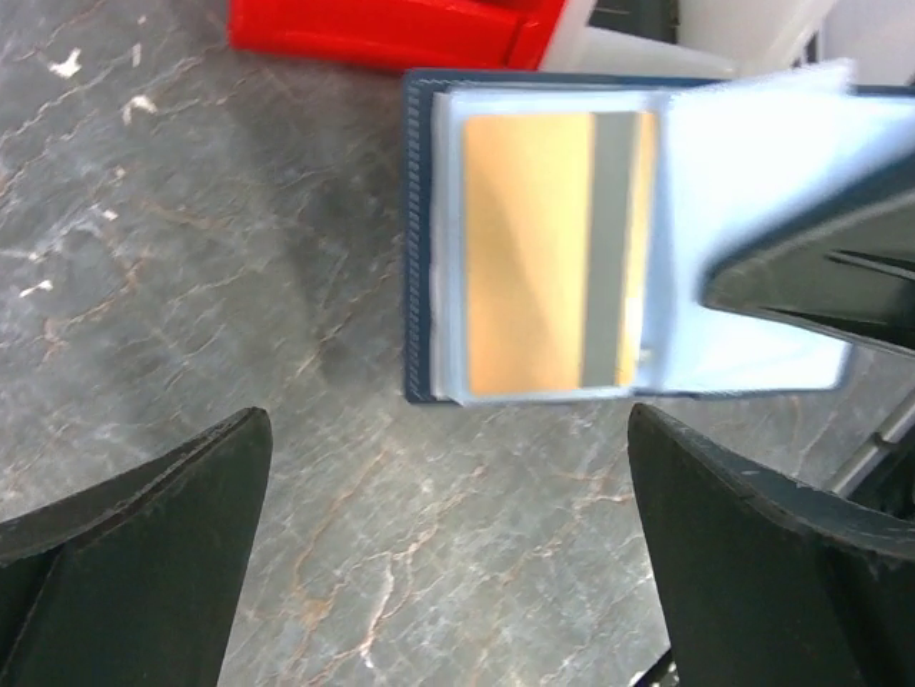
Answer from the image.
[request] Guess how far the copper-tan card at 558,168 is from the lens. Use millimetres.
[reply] I'd say 170 mm.
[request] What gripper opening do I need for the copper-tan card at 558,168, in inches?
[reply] Around 2.1 in, I'd say.
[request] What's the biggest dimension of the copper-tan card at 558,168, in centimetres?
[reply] Around 8.3 cm long.
